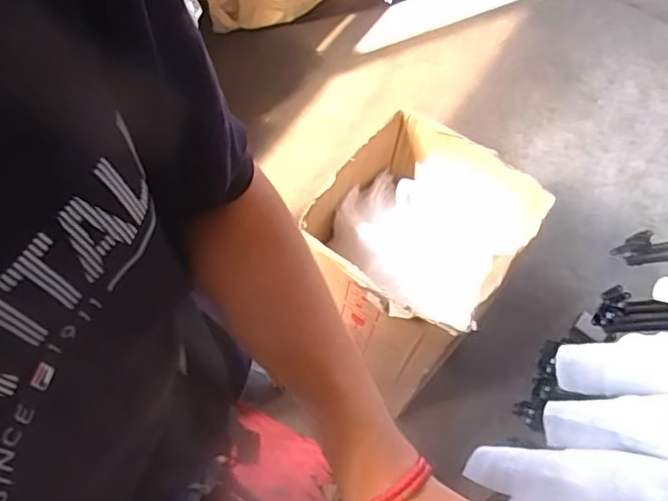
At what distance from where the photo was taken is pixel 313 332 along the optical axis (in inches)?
13.06

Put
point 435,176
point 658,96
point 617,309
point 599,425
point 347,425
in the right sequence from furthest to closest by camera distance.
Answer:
point 658,96
point 435,176
point 617,309
point 599,425
point 347,425

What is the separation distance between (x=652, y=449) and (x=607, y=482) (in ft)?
0.162

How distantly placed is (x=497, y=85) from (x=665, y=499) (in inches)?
55.94

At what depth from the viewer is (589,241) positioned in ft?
5.129

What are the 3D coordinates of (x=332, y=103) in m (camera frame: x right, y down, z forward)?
(-0.006, -0.424, 1.760)

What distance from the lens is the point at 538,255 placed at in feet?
5.199

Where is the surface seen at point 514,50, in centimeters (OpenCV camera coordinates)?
(52.8, -58.8, 182.7)

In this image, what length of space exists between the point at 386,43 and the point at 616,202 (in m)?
0.761

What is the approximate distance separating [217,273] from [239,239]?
23 mm

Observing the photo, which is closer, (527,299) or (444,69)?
(527,299)

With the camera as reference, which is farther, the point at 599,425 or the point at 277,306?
the point at 599,425

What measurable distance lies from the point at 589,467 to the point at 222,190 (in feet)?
1.562

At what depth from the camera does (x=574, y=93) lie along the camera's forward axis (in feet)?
5.781

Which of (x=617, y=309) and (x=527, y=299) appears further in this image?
(x=527, y=299)

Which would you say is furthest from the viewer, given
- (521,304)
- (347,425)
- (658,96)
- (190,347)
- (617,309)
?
(658,96)

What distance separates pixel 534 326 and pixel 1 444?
1430 millimetres

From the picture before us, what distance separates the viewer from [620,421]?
0.612 meters

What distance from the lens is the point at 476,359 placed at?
151.3 centimetres

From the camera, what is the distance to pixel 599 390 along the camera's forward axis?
26.19 inches

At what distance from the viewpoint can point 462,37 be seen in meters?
1.786

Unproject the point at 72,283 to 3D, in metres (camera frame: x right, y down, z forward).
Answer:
(-0.099, 0.013, 0.225)

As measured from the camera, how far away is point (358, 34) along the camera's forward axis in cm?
176.0
